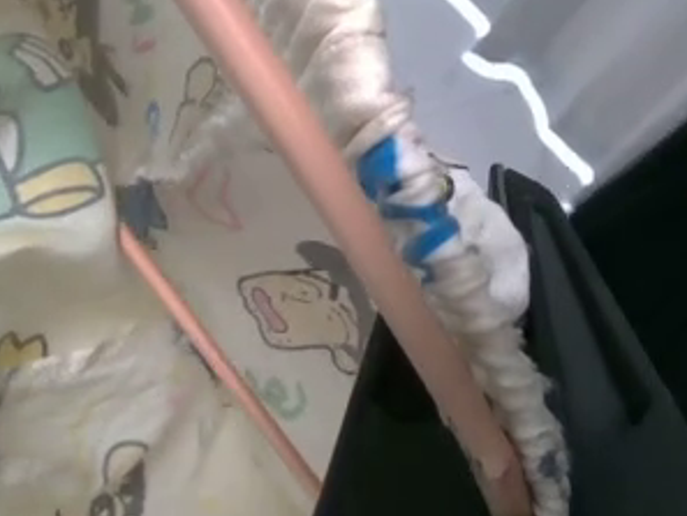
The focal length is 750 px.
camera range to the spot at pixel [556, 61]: 161 cm.
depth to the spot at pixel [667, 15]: 134 cm.
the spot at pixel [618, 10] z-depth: 143 cm.
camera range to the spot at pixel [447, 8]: 173 cm.
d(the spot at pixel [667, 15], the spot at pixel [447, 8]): 55 cm.
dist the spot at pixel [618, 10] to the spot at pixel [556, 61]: 21 cm.
